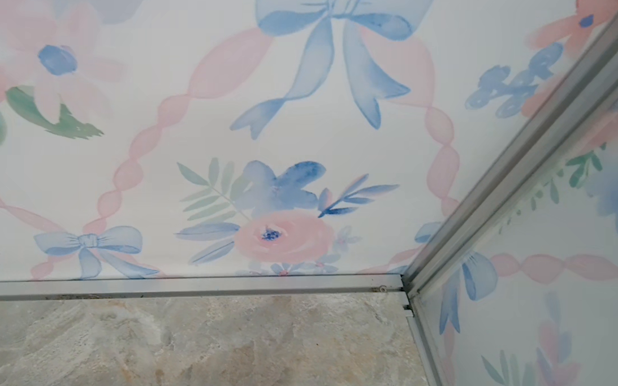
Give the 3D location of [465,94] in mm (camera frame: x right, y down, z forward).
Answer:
(150, -90, 427)

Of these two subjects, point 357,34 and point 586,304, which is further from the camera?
point 586,304

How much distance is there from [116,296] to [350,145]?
387mm

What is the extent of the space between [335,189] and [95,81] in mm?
294

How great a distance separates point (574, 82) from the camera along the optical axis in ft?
1.356

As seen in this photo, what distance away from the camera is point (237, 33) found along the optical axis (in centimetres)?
32.5

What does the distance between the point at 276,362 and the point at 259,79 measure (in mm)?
355

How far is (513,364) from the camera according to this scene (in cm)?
48.8

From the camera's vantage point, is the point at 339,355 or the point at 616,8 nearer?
the point at 616,8

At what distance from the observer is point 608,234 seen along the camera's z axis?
396mm

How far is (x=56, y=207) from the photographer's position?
413 millimetres

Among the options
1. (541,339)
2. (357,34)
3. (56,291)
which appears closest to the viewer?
(357,34)

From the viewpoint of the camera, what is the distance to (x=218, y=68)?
0.343 metres

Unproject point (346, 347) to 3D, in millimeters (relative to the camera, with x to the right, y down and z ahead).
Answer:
(49, 210, 556)

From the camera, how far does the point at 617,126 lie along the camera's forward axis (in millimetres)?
395

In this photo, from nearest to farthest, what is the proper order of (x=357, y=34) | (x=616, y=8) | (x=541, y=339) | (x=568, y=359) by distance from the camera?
(x=357, y=34) < (x=616, y=8) < (x=568, y=359) < (x=541, y=339)

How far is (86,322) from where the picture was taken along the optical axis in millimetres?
476

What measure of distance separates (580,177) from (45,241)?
609 millimetres

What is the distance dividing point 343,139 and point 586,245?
0.245 m

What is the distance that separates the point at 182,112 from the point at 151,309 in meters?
0.295

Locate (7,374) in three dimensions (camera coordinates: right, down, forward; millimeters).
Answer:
(-388, 218, 410)

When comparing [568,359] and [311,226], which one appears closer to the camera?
[568,359]

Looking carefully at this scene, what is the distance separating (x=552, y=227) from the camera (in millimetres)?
446
